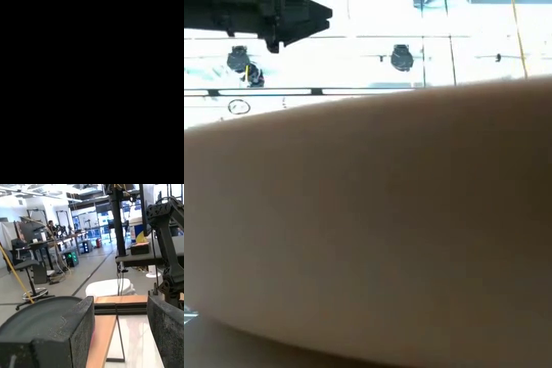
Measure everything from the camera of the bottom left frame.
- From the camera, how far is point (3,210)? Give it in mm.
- 5336 millimetres.
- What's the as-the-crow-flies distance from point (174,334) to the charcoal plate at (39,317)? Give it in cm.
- 36.1 centimetres.
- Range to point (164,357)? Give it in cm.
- 7.9 centimetres.
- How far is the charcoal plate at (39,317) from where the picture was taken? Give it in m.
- 0.387 metres.
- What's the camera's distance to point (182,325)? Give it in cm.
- 6.3 centimetres.
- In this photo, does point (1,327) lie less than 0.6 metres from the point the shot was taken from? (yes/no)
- Yes.
